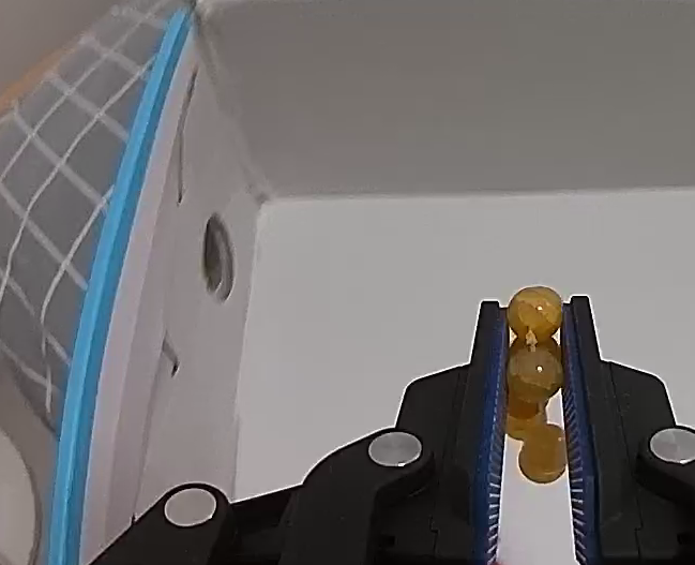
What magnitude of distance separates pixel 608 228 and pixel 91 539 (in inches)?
9.85

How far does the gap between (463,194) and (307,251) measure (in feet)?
0.256

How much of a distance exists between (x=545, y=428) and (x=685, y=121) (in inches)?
7.81

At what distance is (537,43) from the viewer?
0.224 m

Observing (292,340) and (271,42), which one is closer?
(271,42)

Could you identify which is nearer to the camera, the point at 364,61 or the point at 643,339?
the point at 364,61

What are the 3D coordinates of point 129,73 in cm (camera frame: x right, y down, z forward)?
(-13.9, -11.8, 37.5)

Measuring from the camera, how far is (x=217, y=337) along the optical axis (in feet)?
0.843

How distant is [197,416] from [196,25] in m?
0.137

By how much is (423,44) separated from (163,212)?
0.365 feet

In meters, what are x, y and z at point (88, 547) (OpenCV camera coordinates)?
(-0.066, 0.065, 0.144)

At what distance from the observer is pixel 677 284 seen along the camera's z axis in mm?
269

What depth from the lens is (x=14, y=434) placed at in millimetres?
885

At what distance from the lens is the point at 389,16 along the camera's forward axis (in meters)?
0.220

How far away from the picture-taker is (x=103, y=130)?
0.354 m

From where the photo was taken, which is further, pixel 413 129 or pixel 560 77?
pixel 413 129

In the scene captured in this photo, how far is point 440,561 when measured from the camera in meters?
0.068

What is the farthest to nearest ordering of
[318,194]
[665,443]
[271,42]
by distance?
1. [318,194]
2. [271,42]
3. [665,443]

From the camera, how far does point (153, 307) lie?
193 millimetres

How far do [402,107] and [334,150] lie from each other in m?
0.040

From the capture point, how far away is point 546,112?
25.4 cm

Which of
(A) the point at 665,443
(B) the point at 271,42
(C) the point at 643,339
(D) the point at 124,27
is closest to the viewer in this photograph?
(A) the point at 665,443

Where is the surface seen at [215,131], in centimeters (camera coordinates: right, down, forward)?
(-5.4, -5.7, 25.5)
